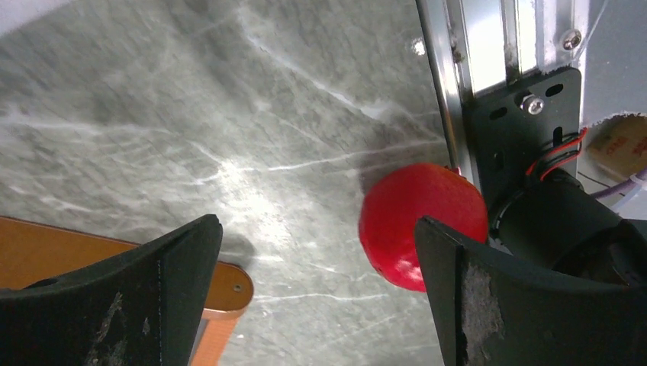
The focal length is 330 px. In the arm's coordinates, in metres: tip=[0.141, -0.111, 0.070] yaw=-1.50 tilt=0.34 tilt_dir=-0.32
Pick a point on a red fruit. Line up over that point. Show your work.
Red fruit: at (423, 190)
Spot straight below the gripper: (306, 155)
Gap right in the picture ≈ 0.059 m
Gap up in the picture ≈ -0.001 m
Picture right, in the arm's axes = (cos(yaw), sin(yaw)) = (cos(-1.50), sin(-1.50)) = (0.071, -0.997)
Picture up, in the arm's axes = (-sin(yaw), cos(yaw)) = (0.997, 0.071)
Move = gap right × picture right + gap up × picture up = 0.059 × (0.071, -0.997) + (-0.001) × (0.997, 0.071) = (0.003, -0.059) m
New position = tip + move = (0.141, -0.111) + (0.003, -0.059) = (0.144, -0.170) m
Length of the move = √(0.003² + (-0.059)²) = 0.059 m
Already lined up (within 0.02 m)? 0.059 ≥ 0.02, so no
